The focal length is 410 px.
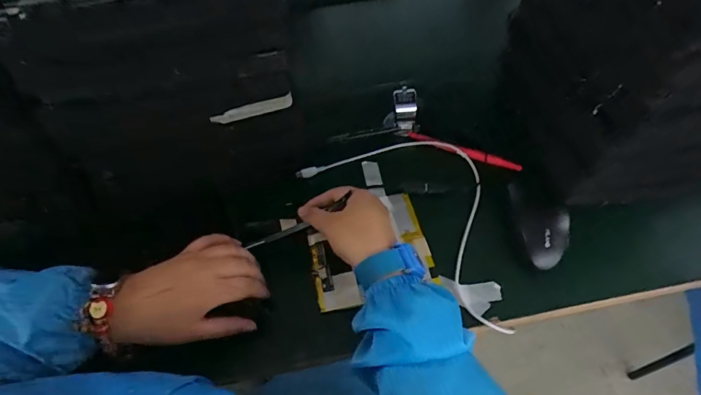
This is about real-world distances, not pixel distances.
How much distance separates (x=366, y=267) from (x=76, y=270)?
0.244 m

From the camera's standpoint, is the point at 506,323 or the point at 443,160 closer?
the point at 506,323

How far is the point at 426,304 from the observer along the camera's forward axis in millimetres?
302

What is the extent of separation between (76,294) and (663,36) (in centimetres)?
52.6

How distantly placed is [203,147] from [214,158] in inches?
0.72

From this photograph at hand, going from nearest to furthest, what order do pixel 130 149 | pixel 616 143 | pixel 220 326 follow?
pixel 220 326 < pixel 616 143 < pixel 130 149

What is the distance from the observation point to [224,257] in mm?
364

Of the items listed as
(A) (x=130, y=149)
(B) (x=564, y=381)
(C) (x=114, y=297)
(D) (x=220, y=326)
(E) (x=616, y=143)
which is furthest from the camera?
(B) (x=564, y=381)

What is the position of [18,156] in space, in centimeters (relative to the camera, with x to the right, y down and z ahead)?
(-37.5, -4.6, 46.1)

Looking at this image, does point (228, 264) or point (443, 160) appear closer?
point (228, 264)

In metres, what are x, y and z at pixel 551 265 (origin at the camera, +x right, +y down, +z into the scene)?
(0.203, 0.069, 0.414)

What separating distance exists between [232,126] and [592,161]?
0.383 m

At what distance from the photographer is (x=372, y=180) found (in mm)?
496

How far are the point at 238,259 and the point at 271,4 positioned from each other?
0.408m

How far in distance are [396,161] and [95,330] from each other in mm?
357

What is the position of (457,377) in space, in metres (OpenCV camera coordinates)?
(0.076, 0.128, 0.291)

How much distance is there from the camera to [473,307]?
0.396 meters

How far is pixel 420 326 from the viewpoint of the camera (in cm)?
29.5

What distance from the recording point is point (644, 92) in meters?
0.370

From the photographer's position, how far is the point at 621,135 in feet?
1.294

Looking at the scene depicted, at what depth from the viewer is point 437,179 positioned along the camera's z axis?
49.4 centimetres

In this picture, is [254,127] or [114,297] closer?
[114,297]

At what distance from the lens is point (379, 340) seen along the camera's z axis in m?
0.305
